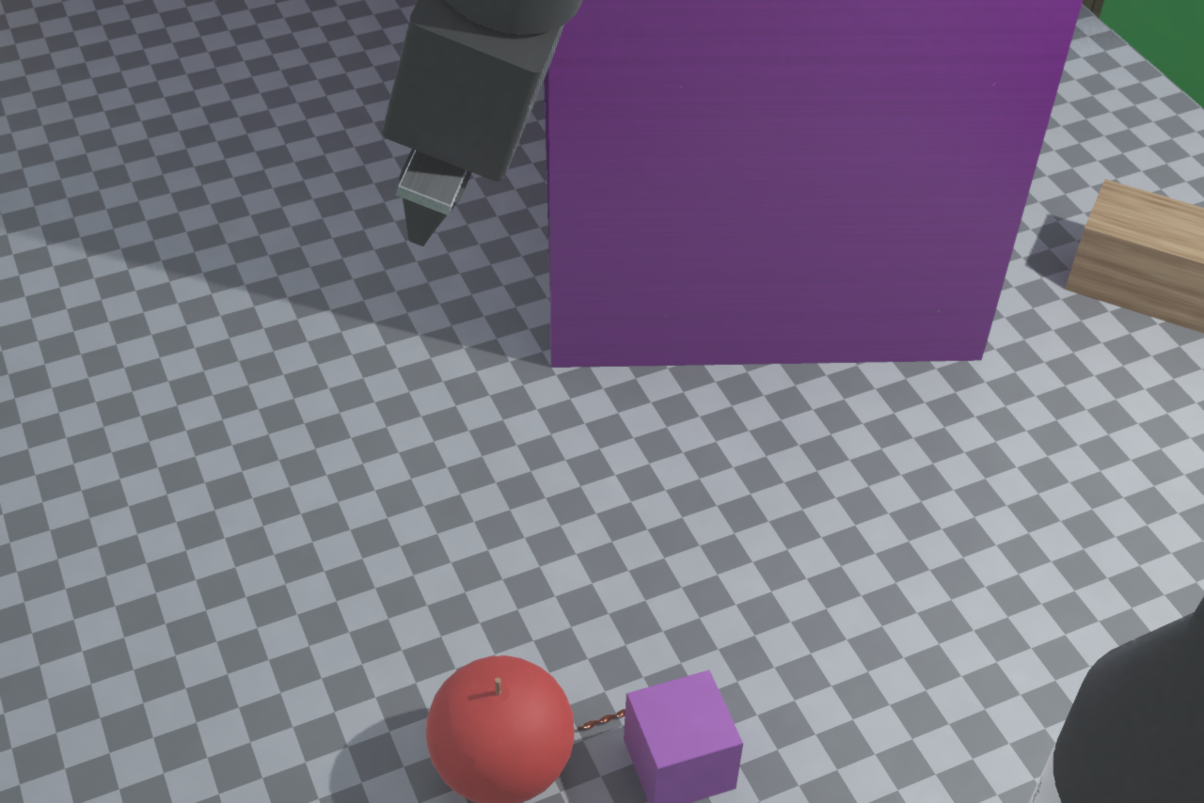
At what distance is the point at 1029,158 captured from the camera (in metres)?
0.807

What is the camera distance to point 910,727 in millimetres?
747

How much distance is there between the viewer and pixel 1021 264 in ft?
3.193

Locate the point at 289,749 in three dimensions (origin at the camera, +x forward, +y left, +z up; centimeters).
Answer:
(73.3, 14.6, -16.2)

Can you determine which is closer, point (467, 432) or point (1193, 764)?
point (1193, 764)

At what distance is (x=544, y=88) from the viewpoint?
1.085 m

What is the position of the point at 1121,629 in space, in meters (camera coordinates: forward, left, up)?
(0.788, -0.260, -0.114)

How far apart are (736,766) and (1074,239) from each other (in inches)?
17.92

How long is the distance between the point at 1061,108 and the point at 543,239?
38.1 cm

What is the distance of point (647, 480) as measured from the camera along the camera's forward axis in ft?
2.783

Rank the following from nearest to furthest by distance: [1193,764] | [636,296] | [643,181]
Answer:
1. [1193,764]
2. [643,181]
3. [636,296]

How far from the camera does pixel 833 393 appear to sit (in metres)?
0.895

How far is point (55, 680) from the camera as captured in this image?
75.6 centimetres

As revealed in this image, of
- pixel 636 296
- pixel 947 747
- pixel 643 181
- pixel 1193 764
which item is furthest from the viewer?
pixel 636 296

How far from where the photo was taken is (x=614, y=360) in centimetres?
90.3

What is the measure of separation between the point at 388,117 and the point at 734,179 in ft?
0.887

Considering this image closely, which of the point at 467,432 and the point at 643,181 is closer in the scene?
the point at 643,181

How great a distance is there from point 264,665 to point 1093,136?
655 millimetres

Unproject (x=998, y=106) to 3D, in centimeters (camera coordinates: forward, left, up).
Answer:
(78.2, -19.7, 14.7)

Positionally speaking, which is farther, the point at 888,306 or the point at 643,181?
the point at 888,306

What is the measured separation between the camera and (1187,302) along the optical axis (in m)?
0.925

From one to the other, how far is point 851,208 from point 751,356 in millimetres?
118

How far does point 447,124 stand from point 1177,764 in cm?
33.3
